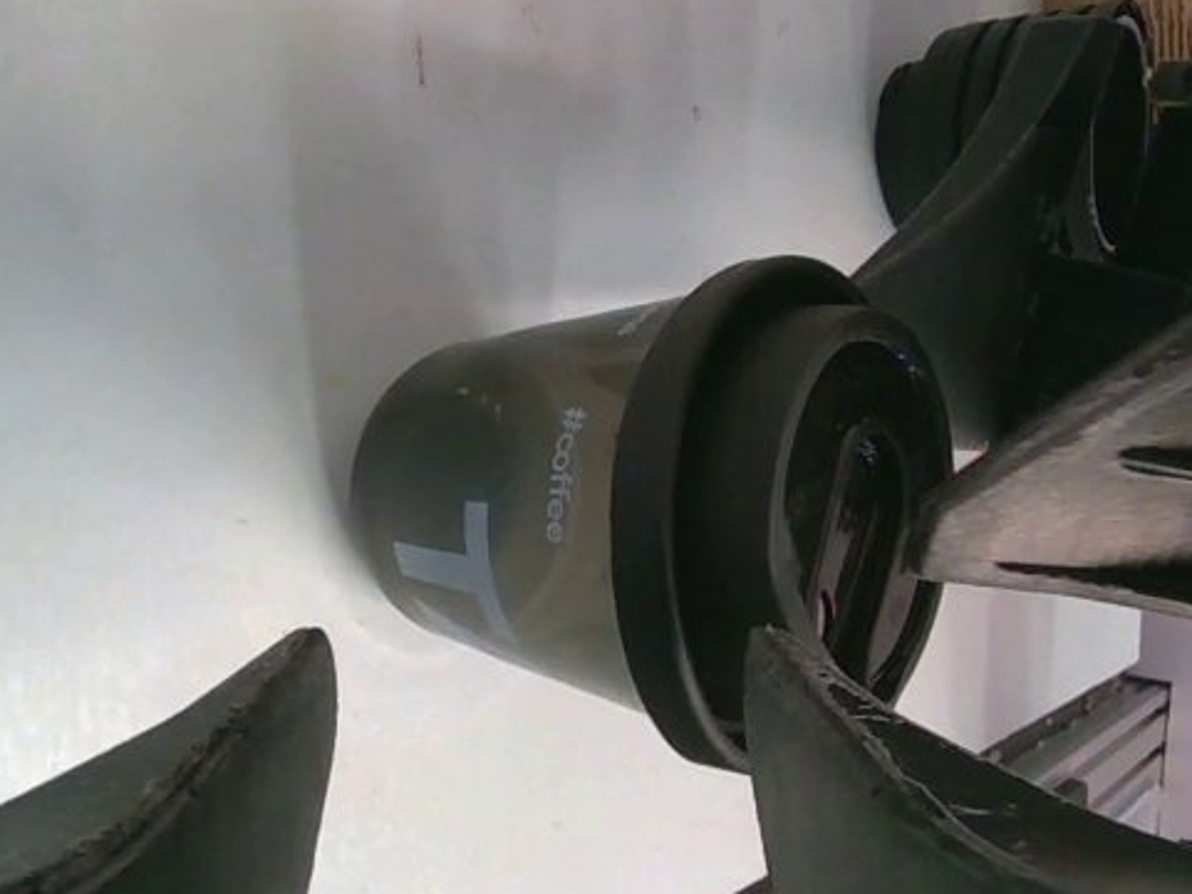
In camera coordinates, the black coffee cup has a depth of 15 centimeters.
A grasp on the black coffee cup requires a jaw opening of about 11 centimeters.
